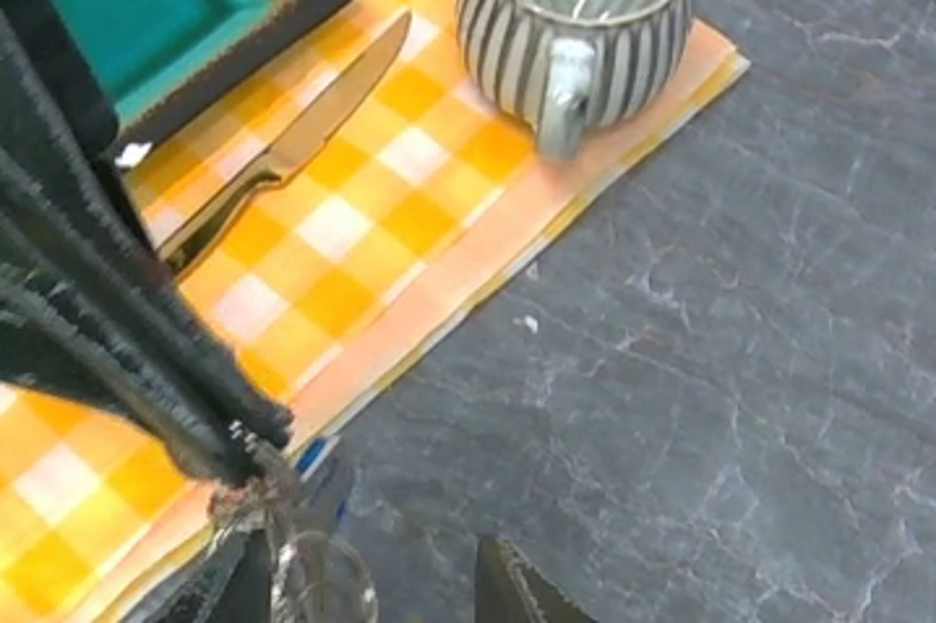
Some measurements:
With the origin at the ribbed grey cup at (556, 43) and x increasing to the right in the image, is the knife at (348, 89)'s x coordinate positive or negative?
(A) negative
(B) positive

A

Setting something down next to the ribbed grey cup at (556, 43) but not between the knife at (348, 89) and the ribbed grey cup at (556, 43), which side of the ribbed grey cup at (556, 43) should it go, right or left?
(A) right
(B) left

A

